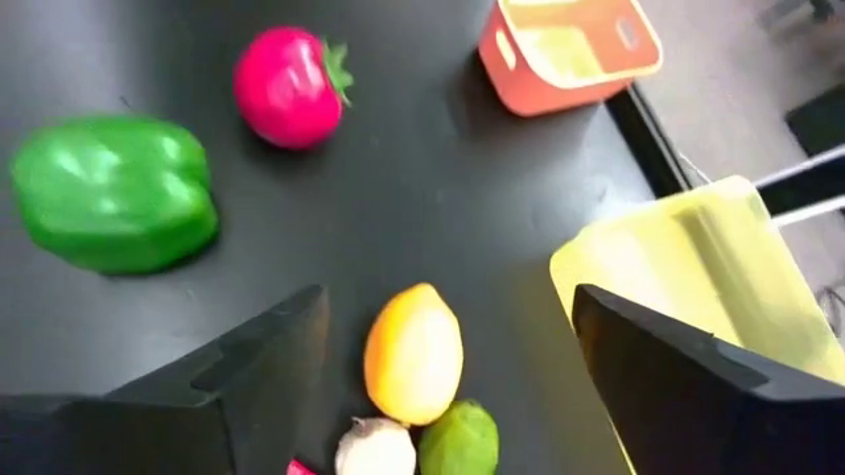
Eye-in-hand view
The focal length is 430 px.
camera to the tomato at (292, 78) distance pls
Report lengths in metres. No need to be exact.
About 0.24 m

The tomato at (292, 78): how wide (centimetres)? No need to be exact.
About 6 cm

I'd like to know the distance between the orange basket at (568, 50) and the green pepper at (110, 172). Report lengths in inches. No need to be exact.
About 16 in

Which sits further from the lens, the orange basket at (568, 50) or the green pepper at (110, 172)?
The orange basket

